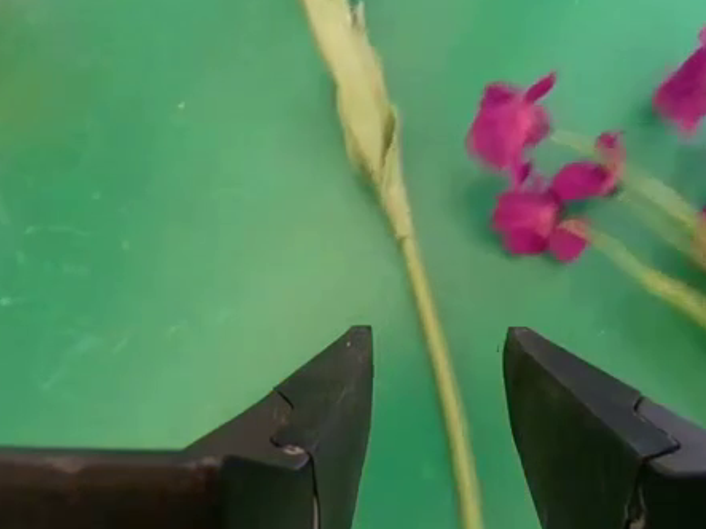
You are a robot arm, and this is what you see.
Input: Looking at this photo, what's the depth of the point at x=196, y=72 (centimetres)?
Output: 19.5 centimetres or so.
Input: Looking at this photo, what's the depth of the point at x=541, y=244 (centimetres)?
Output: 17.4 centimetres or so.
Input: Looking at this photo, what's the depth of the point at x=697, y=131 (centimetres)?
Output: 18.8 centimetres or so.
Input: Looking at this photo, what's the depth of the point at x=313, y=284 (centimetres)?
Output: 17.8 centimetres or so.
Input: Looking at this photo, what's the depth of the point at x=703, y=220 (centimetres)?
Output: 17.6 centimetres or so.
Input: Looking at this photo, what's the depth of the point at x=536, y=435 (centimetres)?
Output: 6.9 centimetres or so.
